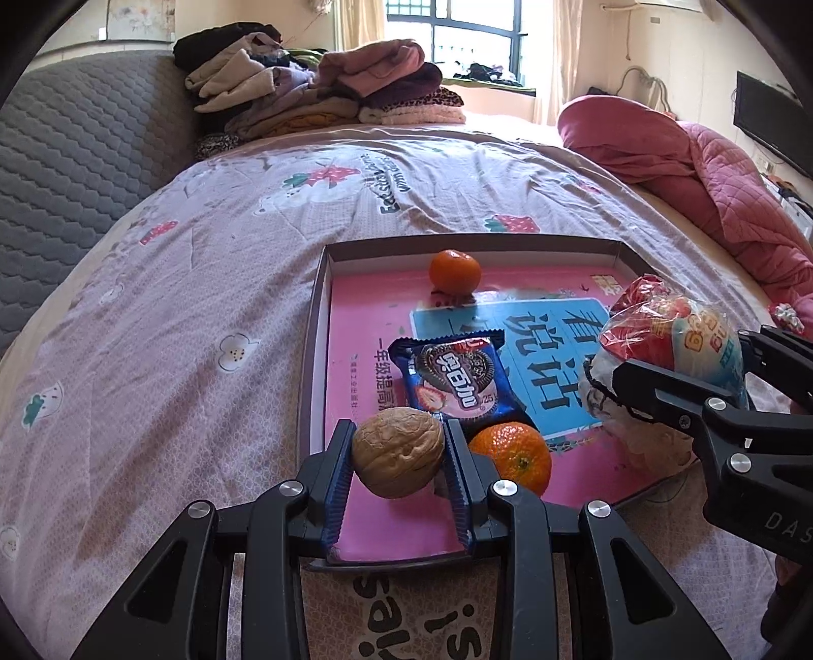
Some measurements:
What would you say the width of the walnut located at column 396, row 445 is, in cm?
3.0 cm
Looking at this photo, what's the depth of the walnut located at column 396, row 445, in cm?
9.6 cm
